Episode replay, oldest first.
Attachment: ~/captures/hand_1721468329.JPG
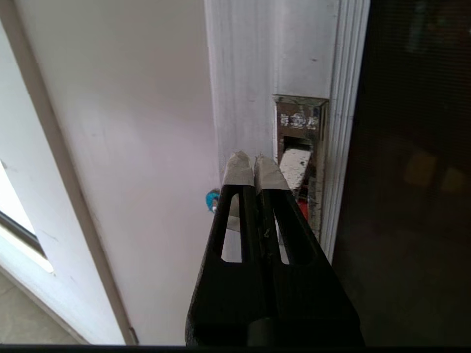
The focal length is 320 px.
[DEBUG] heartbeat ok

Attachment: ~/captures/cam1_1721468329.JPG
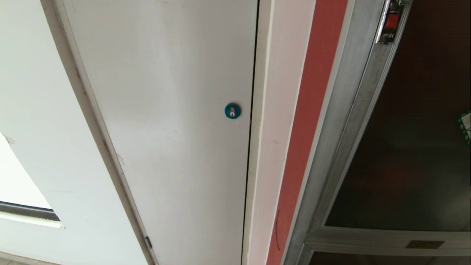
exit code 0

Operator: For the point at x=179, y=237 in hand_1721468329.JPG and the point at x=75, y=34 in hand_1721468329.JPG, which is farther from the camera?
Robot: the point at x=179, y=237 in hand_1721468329.JPG
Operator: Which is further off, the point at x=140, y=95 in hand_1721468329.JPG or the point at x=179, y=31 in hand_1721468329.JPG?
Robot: the point at x=140, y=95 in hand_1721468329.JPG
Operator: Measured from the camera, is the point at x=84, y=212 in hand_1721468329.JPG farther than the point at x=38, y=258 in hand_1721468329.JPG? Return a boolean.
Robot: false
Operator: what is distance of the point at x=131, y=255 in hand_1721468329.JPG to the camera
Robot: 82.7cm
